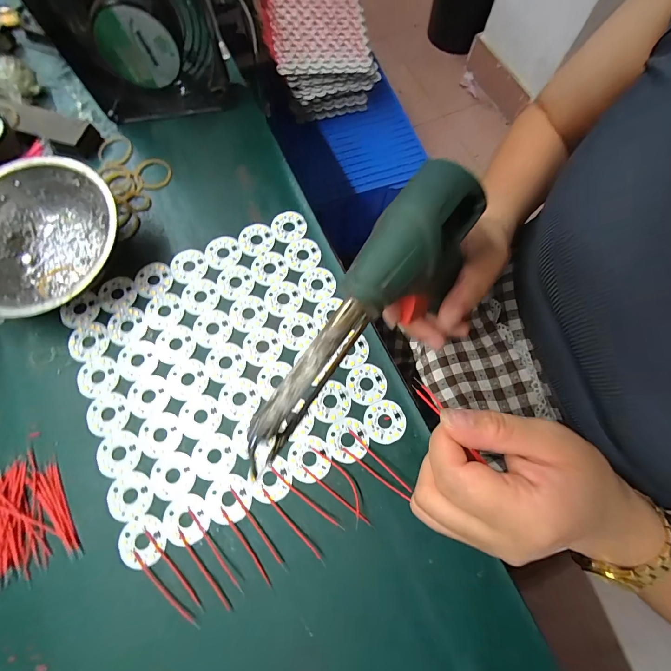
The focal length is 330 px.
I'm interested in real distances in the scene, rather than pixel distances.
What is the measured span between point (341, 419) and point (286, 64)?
2.960ft

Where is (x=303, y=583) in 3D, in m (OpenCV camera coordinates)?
(-0.021, 0.165, 0.218)

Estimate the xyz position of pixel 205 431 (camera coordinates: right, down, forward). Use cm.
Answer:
(-9.6, 7.1, 24.3)

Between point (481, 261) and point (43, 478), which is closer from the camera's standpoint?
point (481, 261)

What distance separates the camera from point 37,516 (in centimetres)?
22.4

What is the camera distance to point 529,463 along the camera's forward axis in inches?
6.53

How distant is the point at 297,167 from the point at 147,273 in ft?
2.434

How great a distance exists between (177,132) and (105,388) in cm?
25.1

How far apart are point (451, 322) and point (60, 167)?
32.1 centimetres

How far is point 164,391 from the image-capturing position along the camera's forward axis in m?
0.250

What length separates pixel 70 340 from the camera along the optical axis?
0.856 feet

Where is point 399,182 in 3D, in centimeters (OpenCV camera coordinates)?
(17.3, -41.2, 88.3)

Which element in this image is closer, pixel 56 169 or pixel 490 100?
pixel 56 169

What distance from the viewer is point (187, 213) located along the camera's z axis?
0.989 feet

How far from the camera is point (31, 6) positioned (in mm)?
233

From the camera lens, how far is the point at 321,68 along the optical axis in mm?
798

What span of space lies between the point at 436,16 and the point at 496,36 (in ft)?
0.803

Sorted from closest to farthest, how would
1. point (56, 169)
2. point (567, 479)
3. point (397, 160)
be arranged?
point (567, 479) → point (56, 169) → point (397, 160)

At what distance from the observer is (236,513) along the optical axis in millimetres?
227

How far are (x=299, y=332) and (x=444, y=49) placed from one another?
1684 mm

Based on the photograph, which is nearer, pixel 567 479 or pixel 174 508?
pixel 567 479

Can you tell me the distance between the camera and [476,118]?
133.6 centimetres

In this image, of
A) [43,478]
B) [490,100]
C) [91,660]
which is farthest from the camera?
[490,100]
